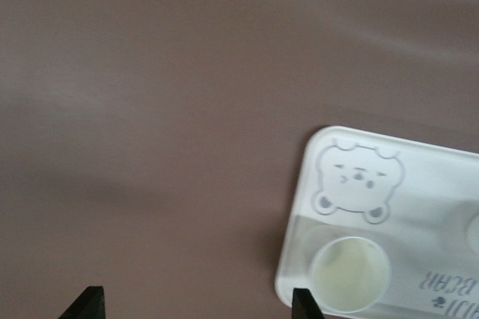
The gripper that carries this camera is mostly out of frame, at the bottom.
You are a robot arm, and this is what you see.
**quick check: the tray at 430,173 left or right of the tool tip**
right

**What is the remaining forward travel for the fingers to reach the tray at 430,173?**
21.1 cm

